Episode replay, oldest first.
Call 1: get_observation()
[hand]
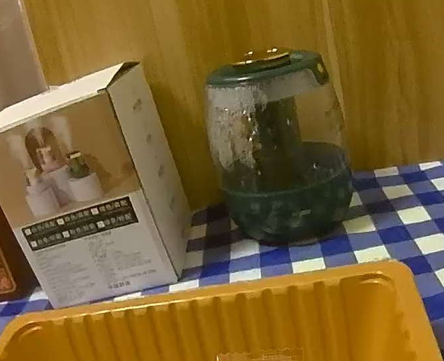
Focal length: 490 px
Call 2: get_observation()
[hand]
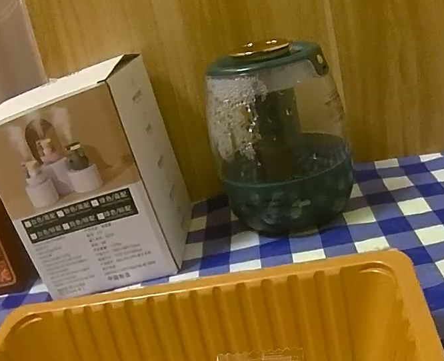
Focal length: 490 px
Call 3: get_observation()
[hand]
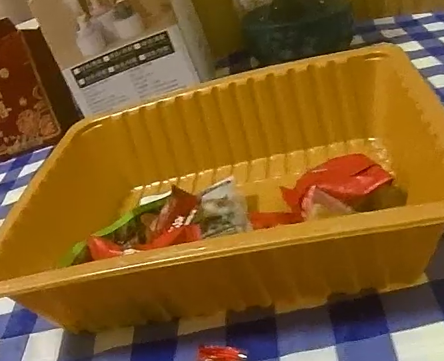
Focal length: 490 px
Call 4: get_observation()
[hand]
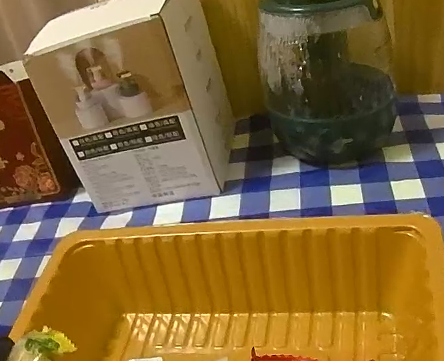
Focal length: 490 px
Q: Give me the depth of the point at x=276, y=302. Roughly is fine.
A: 0.33 metres
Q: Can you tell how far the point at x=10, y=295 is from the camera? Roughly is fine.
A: 0.42 metres
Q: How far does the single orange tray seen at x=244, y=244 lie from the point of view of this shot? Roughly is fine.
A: 0.32 metres
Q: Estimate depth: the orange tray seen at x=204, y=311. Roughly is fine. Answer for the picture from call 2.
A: 0.29 metres
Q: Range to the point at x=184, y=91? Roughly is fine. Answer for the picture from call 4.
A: 0.41 metres
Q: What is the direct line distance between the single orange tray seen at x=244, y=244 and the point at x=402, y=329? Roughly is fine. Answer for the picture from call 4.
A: 0.12 metres
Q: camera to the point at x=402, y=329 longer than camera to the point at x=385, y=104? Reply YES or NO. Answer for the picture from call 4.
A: NO
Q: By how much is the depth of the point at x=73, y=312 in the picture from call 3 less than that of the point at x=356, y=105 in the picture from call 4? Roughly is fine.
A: 0.15 metres
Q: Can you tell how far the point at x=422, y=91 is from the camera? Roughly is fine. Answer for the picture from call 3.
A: 0.27 metres
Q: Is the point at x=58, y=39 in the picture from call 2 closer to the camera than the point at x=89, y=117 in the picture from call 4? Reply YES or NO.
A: NO
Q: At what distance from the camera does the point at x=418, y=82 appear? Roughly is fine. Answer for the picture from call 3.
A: 0.29 metres
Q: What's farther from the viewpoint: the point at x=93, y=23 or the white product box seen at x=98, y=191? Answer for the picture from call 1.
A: the point at x=93, y=23
